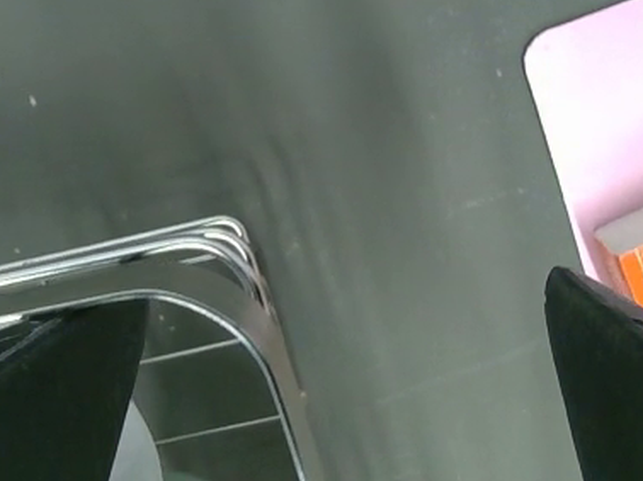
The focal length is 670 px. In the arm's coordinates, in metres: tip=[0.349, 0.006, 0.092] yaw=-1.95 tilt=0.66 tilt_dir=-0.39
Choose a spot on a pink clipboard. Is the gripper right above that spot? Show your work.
Pink clipboard: pixel (635, 118)
Going straight down, the gripper lands at: (345, 203)
Gap right in the image ≈ 0.095 m
Gap up in the image ≈ 0.030 m
Image right, in the arm's axes = (cos(yaw), sin(yaw)) = (cos(-1.95), sin(-1.95)) = (-0.370, -0.929)
Image up, in the arm's axes = (-sin(yaw), cos(yaw)) = (0.929, -0.370)
Move = gap right * image right + gap up * image up = 0.095 * (-0.370, -0.929) + 0.030 * (0.929, -0.370) = (-0.007, -0.099) m
Target = tip + move = (0.349, 0.006) + (-0.007, -0.099) = (0.342, -0.093) m
Length of the move = sqrt((-0.007)^2 + (-0.099)^2) = 0.099 m
Lined up (within 0.02 m)? 0.099 >= 0.02, so no
